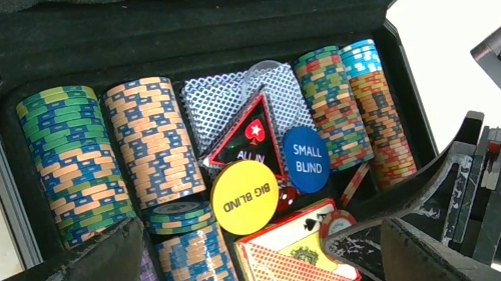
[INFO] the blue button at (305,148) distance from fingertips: 16.9 centimetres
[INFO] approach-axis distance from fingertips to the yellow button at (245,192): 8.4 centimetres
